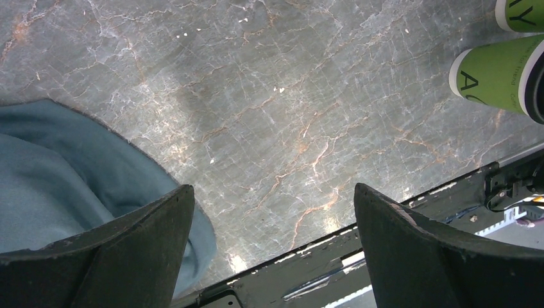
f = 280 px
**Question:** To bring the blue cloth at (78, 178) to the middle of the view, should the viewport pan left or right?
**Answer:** Left.

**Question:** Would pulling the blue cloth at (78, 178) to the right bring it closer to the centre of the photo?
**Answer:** Yes.

